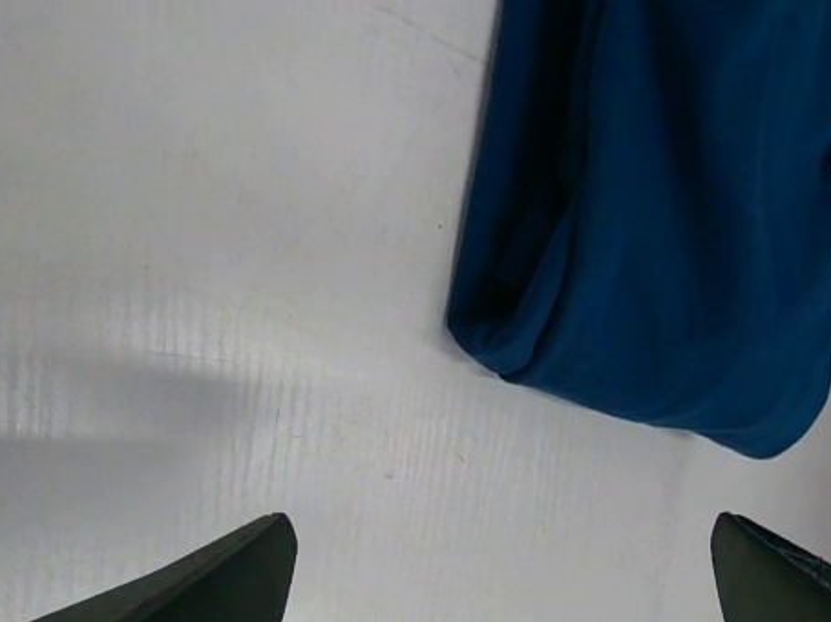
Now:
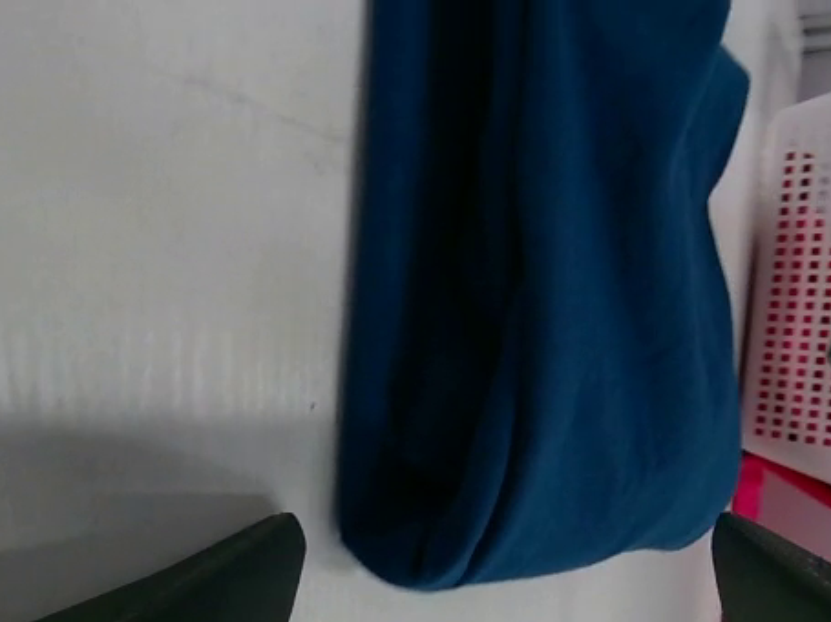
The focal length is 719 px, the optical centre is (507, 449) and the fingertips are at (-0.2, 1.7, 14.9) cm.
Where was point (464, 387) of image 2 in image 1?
[544, 235]
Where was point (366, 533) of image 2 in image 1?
[462, 325]
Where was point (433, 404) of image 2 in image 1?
[522, 245]
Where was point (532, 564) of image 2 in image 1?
[587, 384]
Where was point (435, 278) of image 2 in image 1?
[537, 164]
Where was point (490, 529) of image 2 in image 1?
[545, 331]
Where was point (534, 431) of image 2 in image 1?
[581, 262]
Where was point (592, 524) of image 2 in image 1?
[645, 368]
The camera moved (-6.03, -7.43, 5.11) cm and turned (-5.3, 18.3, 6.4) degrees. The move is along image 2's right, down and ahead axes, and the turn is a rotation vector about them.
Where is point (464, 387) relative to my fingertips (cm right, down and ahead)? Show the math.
In image 1: (544, 235)
Lens distortion: small
With the camera's turn undone = (544, 235) rotated by (5.3, -18.3, -6.4) degrees = (277, 160)
Shift in y = 160 - 387 = -227 px
Pixels from centre = 160 - 449 = -289 px
Depth = (focal length * move down - pixels from centre * move ahead) / shift = (719 * (-7.43) - (-289) * 5.11) / (-227) = (-5342.17 - (-1476.79)) / (-227) = -3865.38 / (-227) = 17.0 cm
Right of the camera = (x - centre x) * depth / focal length = (464 - 507) * 17.0 / 719 = -1.0 cm
Down from the camera = (y - centre y) * depth / focal length = (387 - 449) * 17.0 / 719 = -1.5 cm
Offset = (right, down, depth) - fingertips = (-1.0, -1.5, 17.0) - (-0.2, 1.7, 14.9) = (-0.8, -3.2, 2.1) cm
Between the fingers? no
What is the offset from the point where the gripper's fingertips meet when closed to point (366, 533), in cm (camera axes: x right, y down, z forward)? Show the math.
In image 1: (462, 325)
Lens distortion: small
With the camera's turn undone = (462, 325) rotated by (5.3, -18.3, -6.4) degrees = (195, 262)
Shift in y = 262 - 533 = -271 px
Pixels from centre = 262 - 449 = -187 px
Depth = (focal length * move down - pixels from centre * move ahead) / shift = (719 * (-7.43) - (-187) * 5.11) / (-271) = (-5342.17 - (-955.57)) / (-271) = -4386.6 / (-271) = 16.2 cm
Right of the camera = (x - centre x) * depth / focal length = (366 - 507) * 16.2 / 719 = -3.2 cm
Down from the camera = (y - centre y) * depth / focal length = (533 - 449) * 16.2 / 719 = 1.9 cm
Offset = (right, down, depth) - fingertips = (-3.2, 1.9, 16.2) - (-0.2, 1.7, 14.9) = (-3.0, 0.2, 1.3) cm
Between the fingers? maybe
